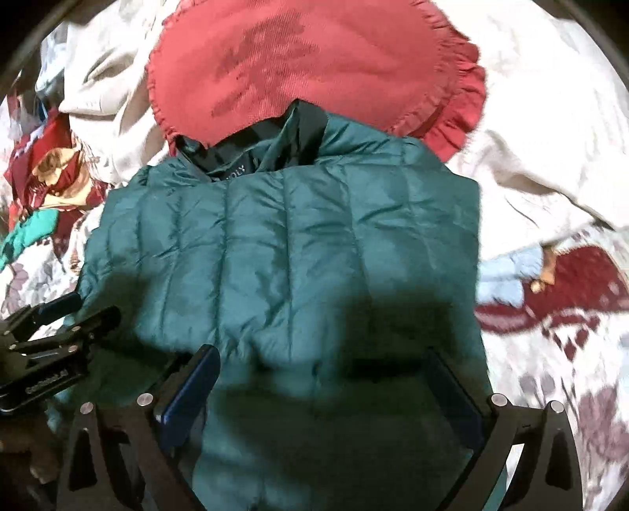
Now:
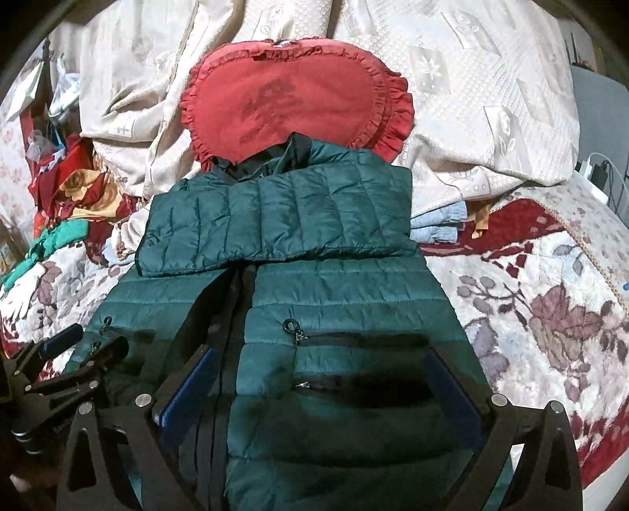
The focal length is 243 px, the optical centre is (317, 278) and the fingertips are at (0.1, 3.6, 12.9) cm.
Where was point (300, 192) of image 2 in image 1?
[298, 216]
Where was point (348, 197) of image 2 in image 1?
[387, 237]
